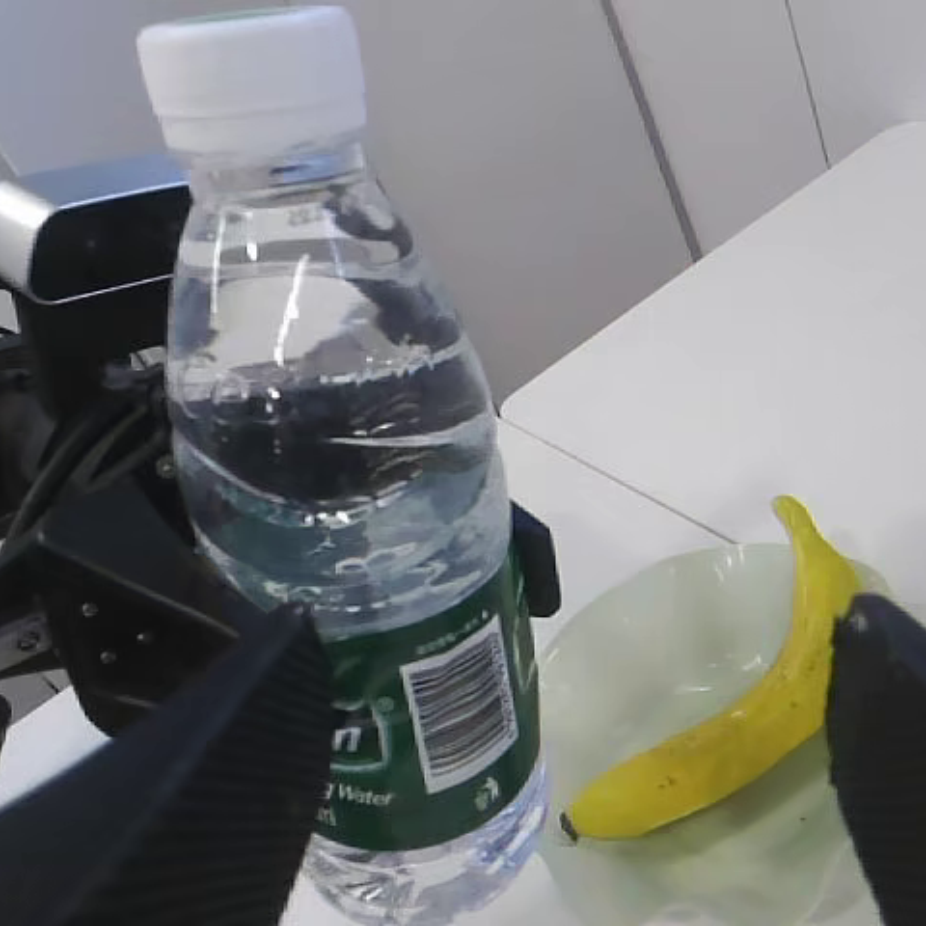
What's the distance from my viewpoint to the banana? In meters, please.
Roughly 0.447 m.
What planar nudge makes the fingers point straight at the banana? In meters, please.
0.055 m right, 0.261 m down.
